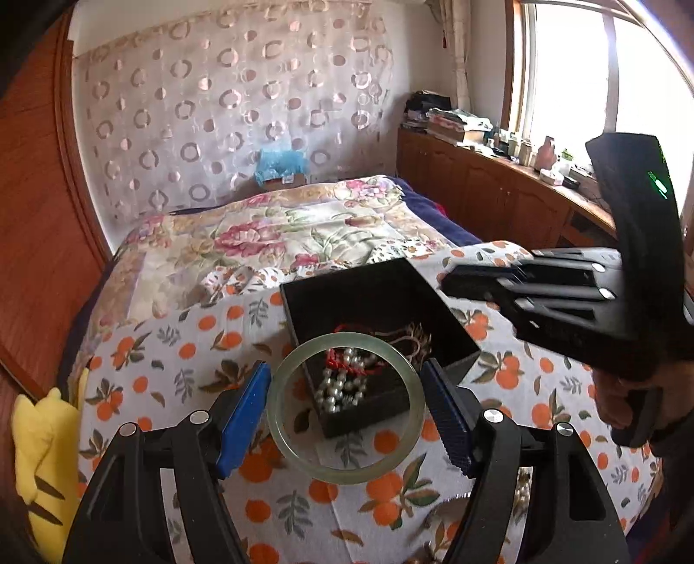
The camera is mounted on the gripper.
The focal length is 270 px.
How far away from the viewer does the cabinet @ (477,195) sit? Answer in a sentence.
Its depth is about 139.4 centimeters.

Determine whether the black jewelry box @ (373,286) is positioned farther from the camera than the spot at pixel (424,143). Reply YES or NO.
NO.

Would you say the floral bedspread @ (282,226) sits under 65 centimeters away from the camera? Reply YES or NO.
NO.

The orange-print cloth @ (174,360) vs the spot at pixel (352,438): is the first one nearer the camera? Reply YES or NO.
NO.

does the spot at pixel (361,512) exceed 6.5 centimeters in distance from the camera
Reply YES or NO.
YES.

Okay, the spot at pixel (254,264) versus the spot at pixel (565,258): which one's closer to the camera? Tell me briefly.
the spot at pixel (565,258)

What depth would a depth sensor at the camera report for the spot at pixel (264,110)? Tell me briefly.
Maybe 146.2 centimeters.

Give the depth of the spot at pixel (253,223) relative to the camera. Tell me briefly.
About 104.5 centimeters from the camera.

